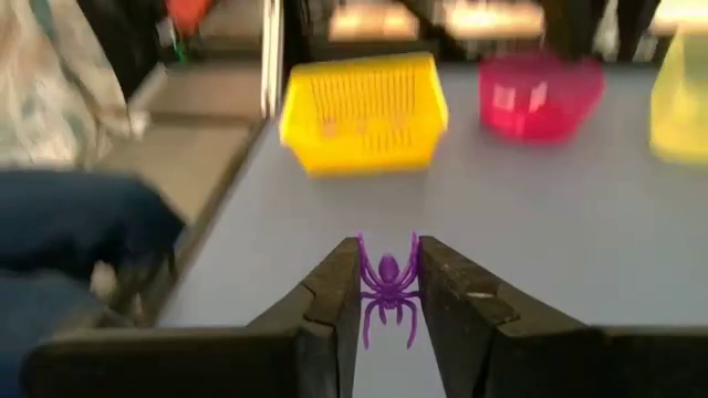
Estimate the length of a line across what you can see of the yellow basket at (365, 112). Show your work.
Real size ~ 15.5 cm
Edge pixels: (281, 121), (446, 109)
Size in the image = sqrt((446 - 281)**2 + (121 - 109)**2) = 165 px
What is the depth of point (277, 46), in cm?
46.1
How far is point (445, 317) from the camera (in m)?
0.081
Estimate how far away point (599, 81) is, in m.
0.354
